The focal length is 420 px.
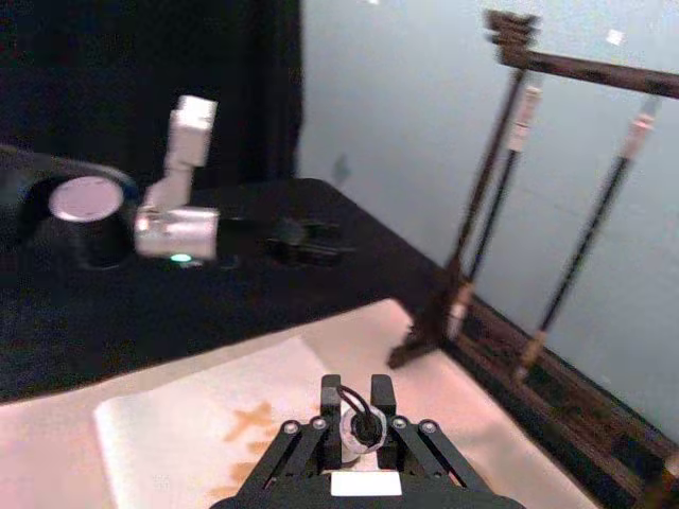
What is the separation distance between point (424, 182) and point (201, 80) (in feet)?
1.81

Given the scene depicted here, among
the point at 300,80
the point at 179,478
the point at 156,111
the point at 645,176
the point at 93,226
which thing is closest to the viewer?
the point at 179,478

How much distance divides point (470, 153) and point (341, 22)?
0.41 meters

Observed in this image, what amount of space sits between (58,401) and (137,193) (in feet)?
0.73

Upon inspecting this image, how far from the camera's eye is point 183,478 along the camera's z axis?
352mm

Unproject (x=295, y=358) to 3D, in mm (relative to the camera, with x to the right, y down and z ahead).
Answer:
(-48, 120, 482)

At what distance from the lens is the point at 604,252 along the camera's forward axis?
1.533ft

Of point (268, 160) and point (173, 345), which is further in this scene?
point (268, 160)

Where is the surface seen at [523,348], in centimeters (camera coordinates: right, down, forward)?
(17.3, 8.7, 38.5)

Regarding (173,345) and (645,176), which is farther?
(173,345)

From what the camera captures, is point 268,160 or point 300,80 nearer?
point 300,80

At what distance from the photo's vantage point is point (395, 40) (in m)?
0.69

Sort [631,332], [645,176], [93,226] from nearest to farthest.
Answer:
1. [93,226]
2. [645,176]
3. [631,332]

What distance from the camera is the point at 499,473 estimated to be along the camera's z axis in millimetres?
387

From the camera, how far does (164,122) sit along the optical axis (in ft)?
2.97

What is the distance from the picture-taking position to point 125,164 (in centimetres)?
90.6

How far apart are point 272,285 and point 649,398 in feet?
1.56

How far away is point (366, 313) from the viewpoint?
570mm

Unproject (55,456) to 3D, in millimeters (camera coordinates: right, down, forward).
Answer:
(-244, 175, 359)

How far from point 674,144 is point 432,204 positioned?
34.0cm

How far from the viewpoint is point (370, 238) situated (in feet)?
2.47

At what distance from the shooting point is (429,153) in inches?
26.55

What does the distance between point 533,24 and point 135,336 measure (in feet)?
1.67
